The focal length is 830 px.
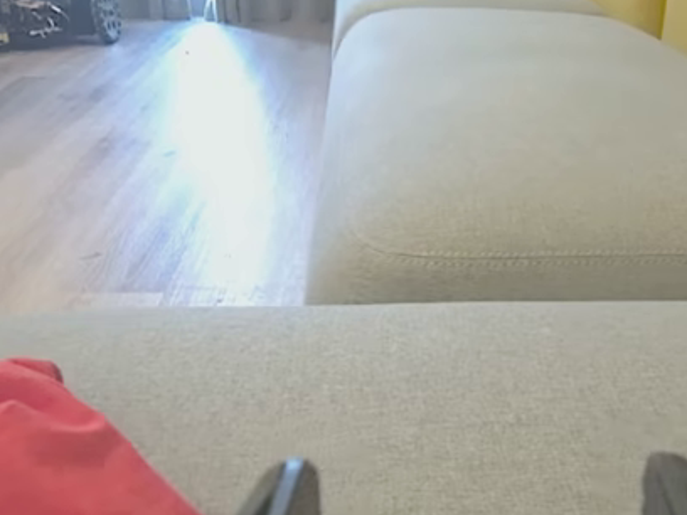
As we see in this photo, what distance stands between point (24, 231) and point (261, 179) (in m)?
0.500

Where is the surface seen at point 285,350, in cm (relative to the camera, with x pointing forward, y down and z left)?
(41.6, 4.7, 2.8)

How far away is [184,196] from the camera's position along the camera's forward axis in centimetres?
179.0

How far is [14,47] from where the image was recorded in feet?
10.600

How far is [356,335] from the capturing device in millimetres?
430

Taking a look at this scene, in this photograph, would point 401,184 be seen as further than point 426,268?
Yes

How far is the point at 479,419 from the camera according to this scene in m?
0.338

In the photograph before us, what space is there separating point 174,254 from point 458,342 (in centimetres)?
114.9

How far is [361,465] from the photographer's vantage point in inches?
12.38

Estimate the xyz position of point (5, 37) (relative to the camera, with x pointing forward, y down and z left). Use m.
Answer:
(3.218, -0.740, 1.150)

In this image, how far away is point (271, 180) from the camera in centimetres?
190.0

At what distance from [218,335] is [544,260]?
0.945ft

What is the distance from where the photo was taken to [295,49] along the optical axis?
3253 millimetres

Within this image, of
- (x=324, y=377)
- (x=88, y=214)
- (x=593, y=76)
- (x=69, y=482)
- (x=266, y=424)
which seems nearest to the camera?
(x=69, y=482)

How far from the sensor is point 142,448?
0.340 meters

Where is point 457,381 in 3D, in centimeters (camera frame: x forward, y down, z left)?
(37.1, 5.6, -5.2)

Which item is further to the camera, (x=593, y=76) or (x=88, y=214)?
(x=88, y=214)

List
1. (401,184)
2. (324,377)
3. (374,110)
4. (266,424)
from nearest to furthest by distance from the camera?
(266,424)
(324,377)
(401,184)
(374,110)

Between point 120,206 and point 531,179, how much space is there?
3.952 feet

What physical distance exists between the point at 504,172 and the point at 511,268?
120 mm

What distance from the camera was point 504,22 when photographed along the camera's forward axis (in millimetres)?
1407

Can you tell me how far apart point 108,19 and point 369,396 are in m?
3.251
